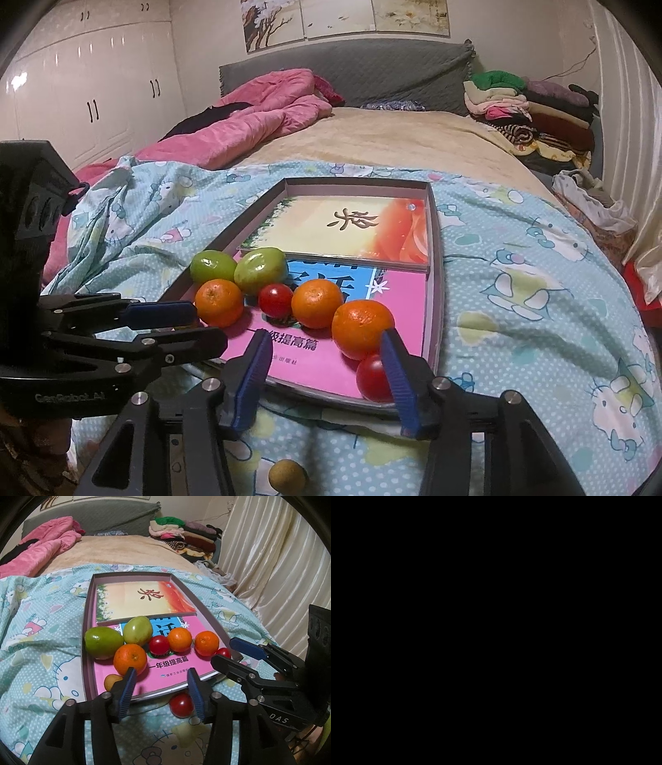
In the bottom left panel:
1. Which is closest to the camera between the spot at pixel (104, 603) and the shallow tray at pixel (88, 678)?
the shallow tray at pixel (88, 678)
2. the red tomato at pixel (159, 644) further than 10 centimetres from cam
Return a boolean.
True
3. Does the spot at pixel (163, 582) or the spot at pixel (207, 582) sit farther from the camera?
Farther: the spot at pixel (207, 582)
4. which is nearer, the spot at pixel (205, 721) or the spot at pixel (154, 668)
the spot at pixel (205, 721)
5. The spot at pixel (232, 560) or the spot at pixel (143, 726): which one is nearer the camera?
The spot at pixel (143, 726) is nearer the lens.
